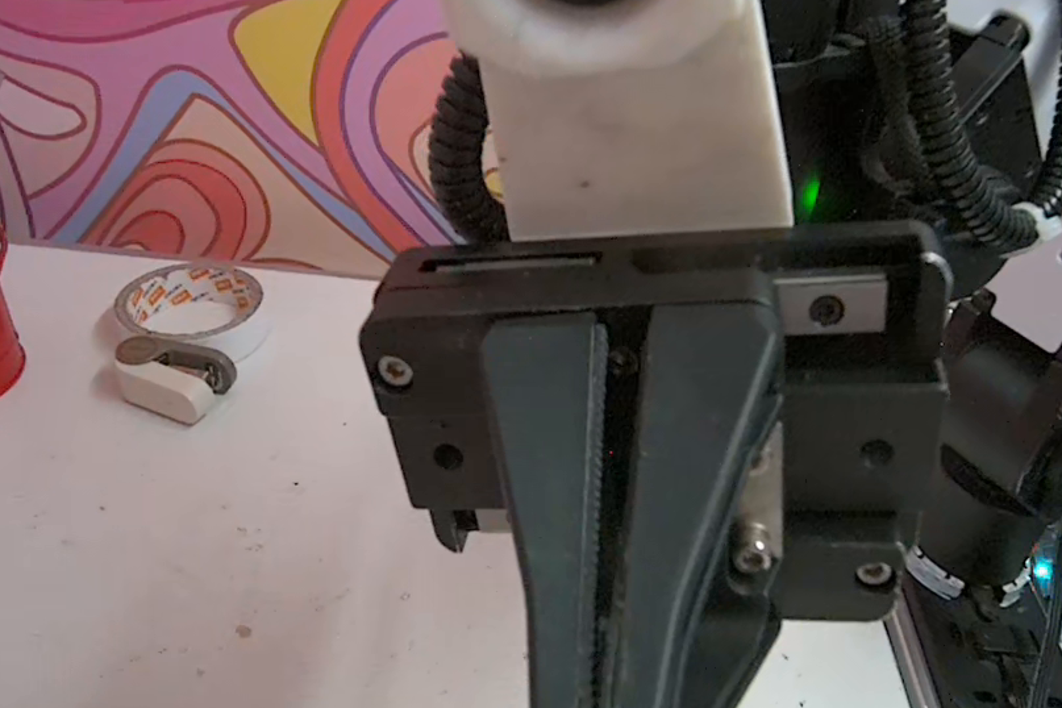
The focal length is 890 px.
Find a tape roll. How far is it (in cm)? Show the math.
Pixel: (198, 307)
Edge pixels: (127, 286), (268, 322)
Apparent span = √((268 − 127)² + (322 − 286)²) = 146 px
True span ≈ 10.1 cm
Distance = focal length × true span / apparent span = 890 × 10.1 / 146 = 61.6 cm
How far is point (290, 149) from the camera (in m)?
0.694
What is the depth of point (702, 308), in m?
0.138
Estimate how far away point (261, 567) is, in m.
0.450
